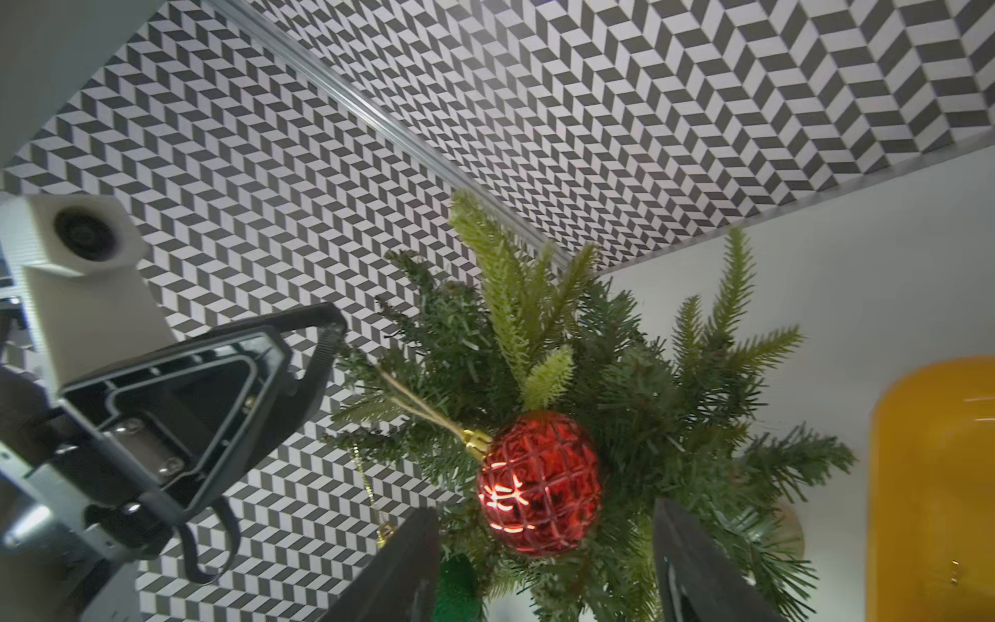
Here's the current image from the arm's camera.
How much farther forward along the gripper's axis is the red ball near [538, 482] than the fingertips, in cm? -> Something like 2.9 centimetres.
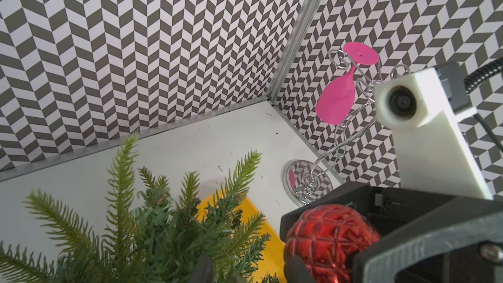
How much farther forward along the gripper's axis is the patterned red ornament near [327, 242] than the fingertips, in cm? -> Something like 1.2 centimetres.
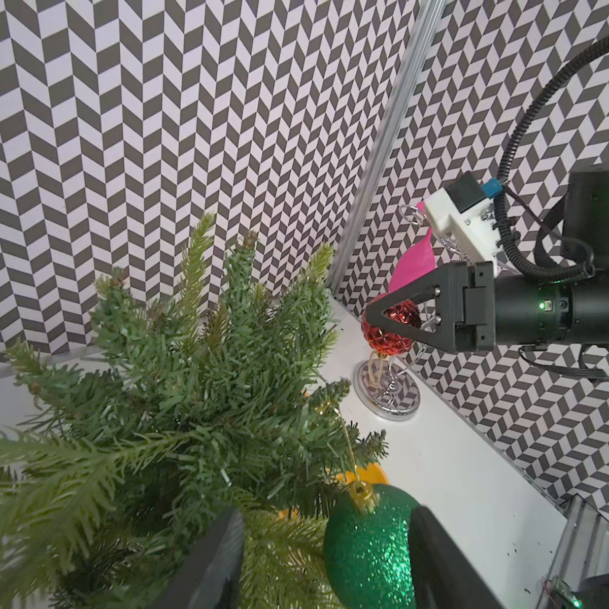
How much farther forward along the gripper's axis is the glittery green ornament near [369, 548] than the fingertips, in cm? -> Something like 3.3 centimetres.
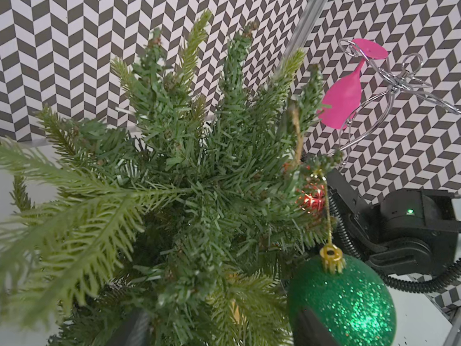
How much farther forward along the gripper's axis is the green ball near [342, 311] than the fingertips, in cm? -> Something like 3.3 centimetres.
